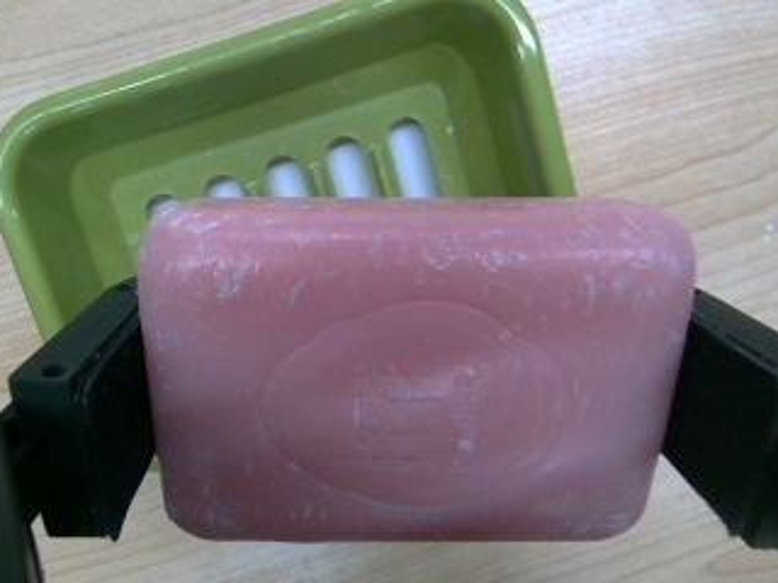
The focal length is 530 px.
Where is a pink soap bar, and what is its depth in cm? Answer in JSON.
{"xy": [412, 351], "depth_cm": 7.1}
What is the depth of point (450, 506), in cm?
7.8
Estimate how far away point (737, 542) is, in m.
0.17
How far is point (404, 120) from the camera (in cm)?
14.3
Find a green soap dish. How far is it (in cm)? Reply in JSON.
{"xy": [365, 66], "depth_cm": 13.4}
